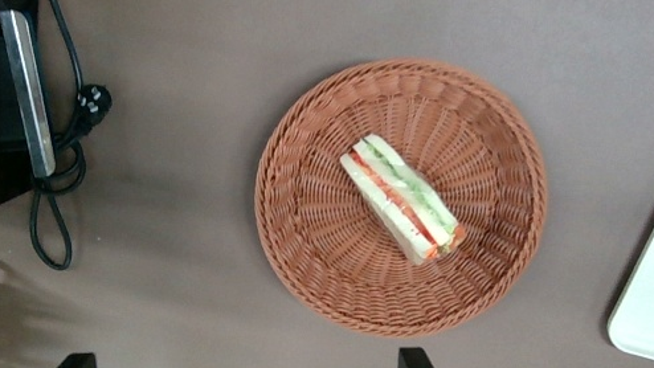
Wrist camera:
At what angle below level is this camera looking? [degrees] 75
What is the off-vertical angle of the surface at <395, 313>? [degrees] 34
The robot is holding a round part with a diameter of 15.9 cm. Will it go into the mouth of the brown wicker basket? yes
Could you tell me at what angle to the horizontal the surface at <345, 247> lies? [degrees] 2
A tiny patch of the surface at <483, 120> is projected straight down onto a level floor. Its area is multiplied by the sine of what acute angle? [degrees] 32
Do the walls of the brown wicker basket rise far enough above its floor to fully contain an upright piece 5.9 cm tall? no
